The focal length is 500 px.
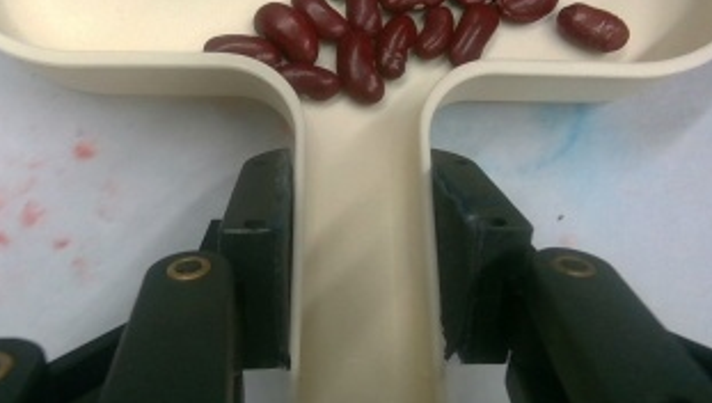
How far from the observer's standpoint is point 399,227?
0.102 metres

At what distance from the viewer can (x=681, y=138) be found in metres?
0.128

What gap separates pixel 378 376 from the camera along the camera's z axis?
0.096 m

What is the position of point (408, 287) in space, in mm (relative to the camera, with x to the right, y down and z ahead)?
(10, 17, 101)

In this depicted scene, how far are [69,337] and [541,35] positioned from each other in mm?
123

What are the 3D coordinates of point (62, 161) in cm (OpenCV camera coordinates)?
(-6.6, -0.9, 10.8)

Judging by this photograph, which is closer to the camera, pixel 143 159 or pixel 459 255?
pixel 459 255

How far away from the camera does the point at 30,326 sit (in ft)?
0.330

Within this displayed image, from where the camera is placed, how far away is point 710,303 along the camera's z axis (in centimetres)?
12.0

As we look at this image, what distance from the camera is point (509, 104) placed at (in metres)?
0.123

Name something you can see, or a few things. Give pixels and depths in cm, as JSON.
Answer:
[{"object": "flat handle", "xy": [367, 294], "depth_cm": 9.9}]

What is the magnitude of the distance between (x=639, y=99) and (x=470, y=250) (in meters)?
0.088

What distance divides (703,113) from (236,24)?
0.117m

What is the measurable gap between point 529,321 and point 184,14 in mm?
95

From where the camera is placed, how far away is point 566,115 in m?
0.125

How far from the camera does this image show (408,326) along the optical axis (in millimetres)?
100

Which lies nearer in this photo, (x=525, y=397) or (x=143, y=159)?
(x=525, y=397)
